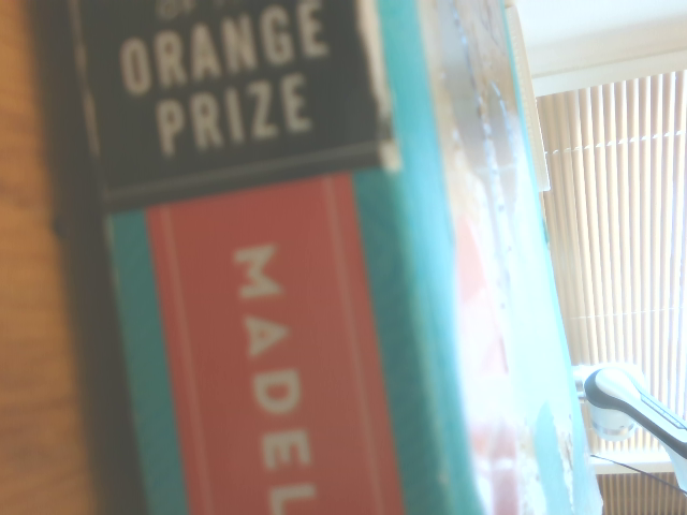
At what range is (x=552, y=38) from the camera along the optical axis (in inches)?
40.46

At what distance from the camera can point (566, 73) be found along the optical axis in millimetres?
1050

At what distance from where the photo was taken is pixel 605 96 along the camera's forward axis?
1074 mm

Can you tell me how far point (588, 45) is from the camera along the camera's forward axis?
102.4 centimetres

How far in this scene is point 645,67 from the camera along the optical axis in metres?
1.02

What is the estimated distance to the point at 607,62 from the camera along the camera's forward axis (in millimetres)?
1030

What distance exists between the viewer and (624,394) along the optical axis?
1180mm

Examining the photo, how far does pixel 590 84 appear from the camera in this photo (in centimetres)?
105.0
